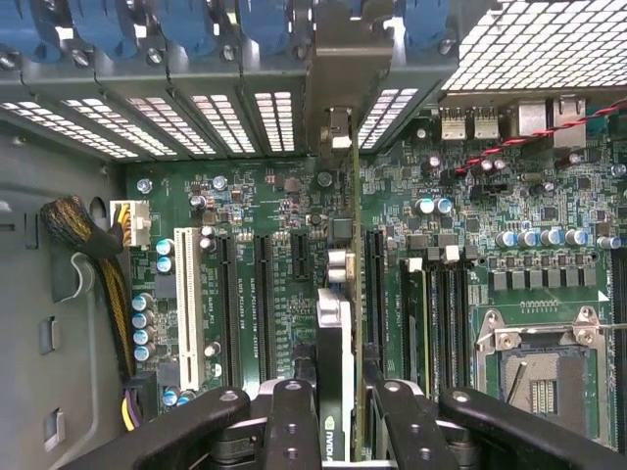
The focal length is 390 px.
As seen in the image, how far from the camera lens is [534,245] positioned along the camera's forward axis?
0.220 meters

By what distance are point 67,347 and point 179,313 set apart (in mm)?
53

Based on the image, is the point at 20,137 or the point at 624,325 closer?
the point at 20,137

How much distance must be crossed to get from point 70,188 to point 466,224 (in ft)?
0.669

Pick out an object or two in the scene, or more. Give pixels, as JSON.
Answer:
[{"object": "gpu", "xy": [335, 383]}]

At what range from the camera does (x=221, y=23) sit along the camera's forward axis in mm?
103

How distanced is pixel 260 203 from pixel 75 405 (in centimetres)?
13.1

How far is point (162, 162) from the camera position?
0.707 feet

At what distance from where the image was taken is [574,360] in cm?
22.0

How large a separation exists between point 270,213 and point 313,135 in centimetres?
6.3

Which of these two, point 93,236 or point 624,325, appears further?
point 624,325

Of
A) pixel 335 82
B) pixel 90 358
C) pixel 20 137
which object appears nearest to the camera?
pixel 335 82

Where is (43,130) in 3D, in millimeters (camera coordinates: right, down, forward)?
(-103, -42, 145)

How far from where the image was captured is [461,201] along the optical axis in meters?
0.220

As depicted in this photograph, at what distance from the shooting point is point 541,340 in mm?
219

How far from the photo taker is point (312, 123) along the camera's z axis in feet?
0.492

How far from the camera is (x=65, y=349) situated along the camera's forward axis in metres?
0.166

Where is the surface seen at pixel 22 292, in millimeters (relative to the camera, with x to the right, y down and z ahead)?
(-108, 20, 142)
